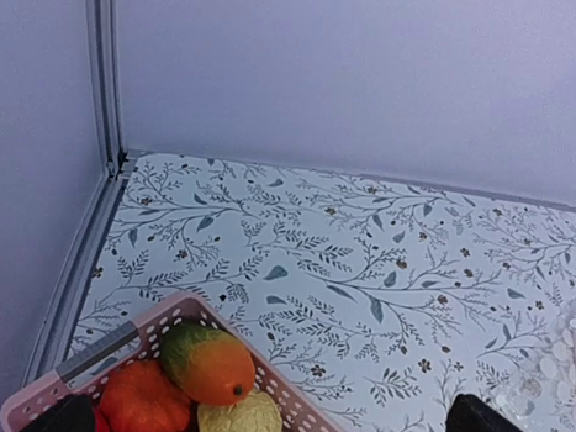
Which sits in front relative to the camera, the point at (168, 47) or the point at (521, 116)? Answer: The point at (168, 47)
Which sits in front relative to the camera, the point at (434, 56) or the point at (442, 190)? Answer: The point at (434, 56)
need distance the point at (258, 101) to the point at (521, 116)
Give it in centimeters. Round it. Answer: 44 cm
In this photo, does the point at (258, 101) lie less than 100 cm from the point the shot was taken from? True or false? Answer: True
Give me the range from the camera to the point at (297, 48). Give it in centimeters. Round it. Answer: 54 cm
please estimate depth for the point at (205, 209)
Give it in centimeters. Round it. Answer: 57 cm
